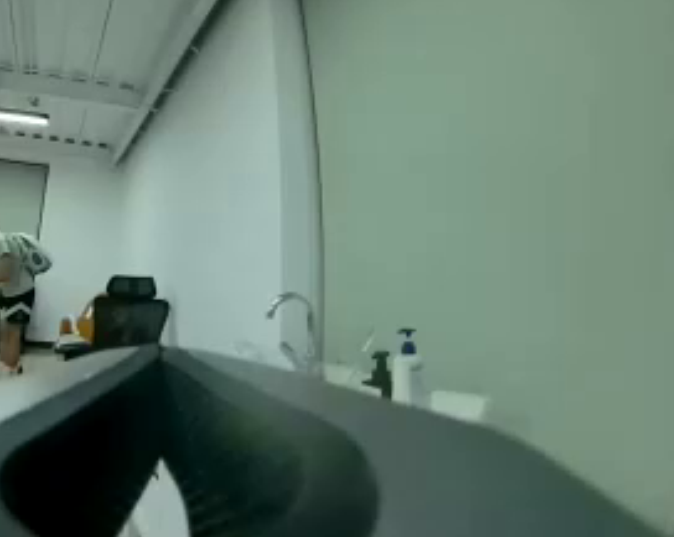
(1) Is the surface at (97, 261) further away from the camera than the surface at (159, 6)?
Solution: yep
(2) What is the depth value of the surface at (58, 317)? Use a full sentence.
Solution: The scene depth at the surface at (58, 317) is 13 feet.
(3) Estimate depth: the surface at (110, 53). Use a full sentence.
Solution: The distance between the camera and the surface at (110, 53) comes out to 7 feet.
